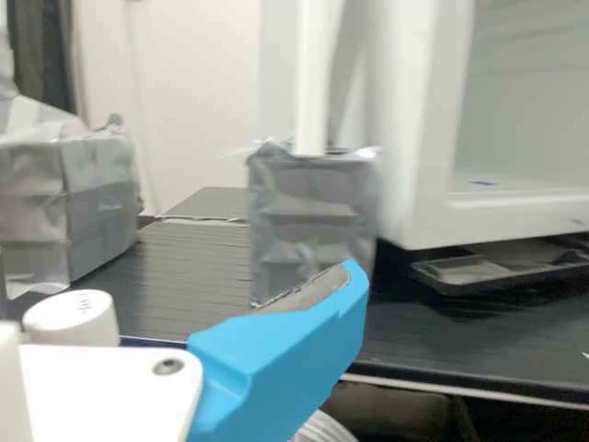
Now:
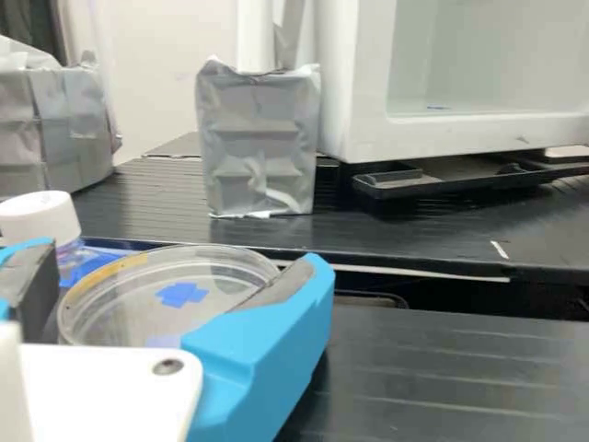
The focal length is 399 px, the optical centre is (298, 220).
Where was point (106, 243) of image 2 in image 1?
[136, 343]
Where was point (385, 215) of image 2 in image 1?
[449, 310]
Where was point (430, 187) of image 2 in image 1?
[500, 282]
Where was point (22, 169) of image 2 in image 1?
[43, 246]
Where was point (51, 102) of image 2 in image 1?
[80, 174]
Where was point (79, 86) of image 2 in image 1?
[110, 154]
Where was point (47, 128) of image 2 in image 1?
[75, 202]
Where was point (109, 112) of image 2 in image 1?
[136, 177]
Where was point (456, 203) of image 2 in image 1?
[523, 294]
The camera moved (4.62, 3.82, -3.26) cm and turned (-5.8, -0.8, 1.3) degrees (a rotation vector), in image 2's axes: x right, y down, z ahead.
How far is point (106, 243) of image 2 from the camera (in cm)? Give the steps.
Same point in image 1: (136, 343)
Lens distortion: small
With the camera's turn undone = (136, 343) rotated by (5.8, 0.8, -1.3) degrees = (149, 303)
Disparity in y = 303 − 243 = 60 px
Pixels from centre = 303 − 220 = 83 px
Depth = (focal length × move down − pixels from centre × move ahead) ÷ disparity = (399 × 3.82 − 83 × (-3.26)) ÷ 60 = (1524.18 − (-270.58)) ÷ 60 = 1794.76 ÷ 60 = 29.9 cm
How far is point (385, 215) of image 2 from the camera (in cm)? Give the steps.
Same point in image 1: (449, 310)
Lens distortion: small
With the camera's turn undone = (449, 310) rotated by (5.8, 0.8, -1.3) degrees = (454, 265)
Disparity in x = 454 − 385 = 69 px
Pixels from centre = 454 − 298 = 156 px
Depth = (focal length × move right − pixels from centre × move ahead) ÷ disparity = (399 × 4.62 − 156 × (-3.26)) ÷ 69 = (1843.38 − (-508.56)) ÷ 69 = 2351.94 ÷ 69 = 34.1 cm
